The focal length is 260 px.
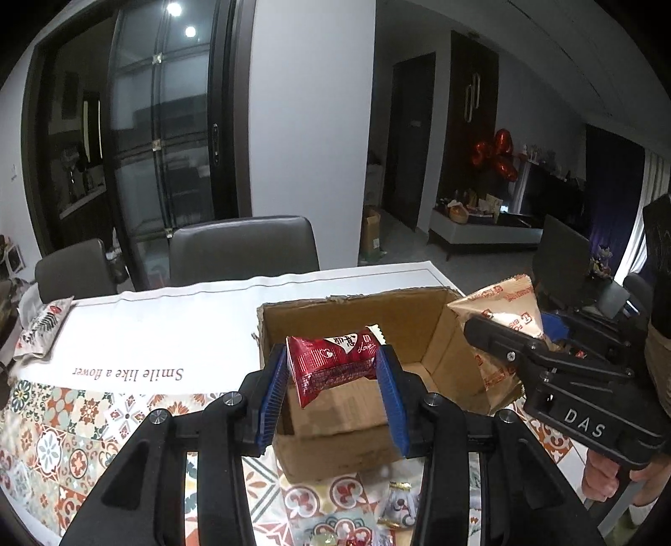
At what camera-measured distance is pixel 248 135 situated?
100.2cm

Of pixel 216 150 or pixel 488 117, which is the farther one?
pixel 488 117

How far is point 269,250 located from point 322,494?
517 mm

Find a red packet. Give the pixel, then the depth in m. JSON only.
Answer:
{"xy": [331, 363], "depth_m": 0.110}

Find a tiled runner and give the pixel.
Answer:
(63,428)

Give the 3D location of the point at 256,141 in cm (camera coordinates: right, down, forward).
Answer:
(-35.4, -67.0, 103.3)

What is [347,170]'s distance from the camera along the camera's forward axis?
1.233 m

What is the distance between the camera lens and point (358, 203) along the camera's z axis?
4.445ft

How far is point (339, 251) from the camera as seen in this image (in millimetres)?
1496

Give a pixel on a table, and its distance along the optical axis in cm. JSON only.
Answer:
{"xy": [167, 331], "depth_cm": 41.2}

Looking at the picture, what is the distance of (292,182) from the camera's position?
119.8 centimetres

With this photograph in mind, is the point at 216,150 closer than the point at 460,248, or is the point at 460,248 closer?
the point at 216,150

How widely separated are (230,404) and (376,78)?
12.344ft

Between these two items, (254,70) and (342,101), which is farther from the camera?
(342,101)

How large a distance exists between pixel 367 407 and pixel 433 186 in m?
2.538

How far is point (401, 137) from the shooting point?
273.0 cm

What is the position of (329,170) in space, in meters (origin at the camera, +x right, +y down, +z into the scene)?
(-0.015, -0.580, 1.210)

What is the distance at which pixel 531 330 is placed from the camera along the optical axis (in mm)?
115

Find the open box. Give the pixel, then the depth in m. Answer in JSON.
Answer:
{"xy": [347, 445], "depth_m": 0.164}

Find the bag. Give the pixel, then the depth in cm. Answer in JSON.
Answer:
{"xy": [501, 318], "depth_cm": 12.7}

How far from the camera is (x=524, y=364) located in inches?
3.79

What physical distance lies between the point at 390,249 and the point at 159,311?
7.128ft
